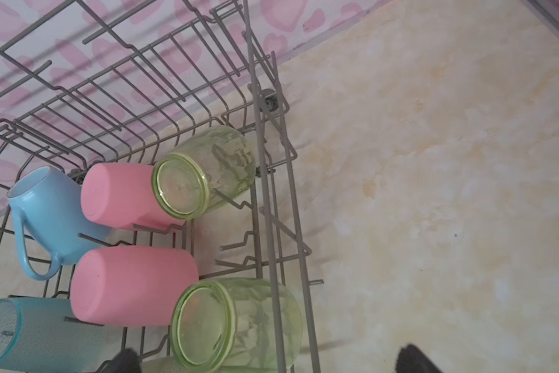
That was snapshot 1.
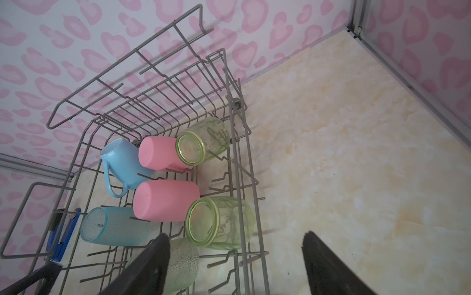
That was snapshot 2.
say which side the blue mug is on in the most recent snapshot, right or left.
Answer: left
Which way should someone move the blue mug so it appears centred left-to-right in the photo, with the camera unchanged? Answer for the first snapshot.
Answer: right
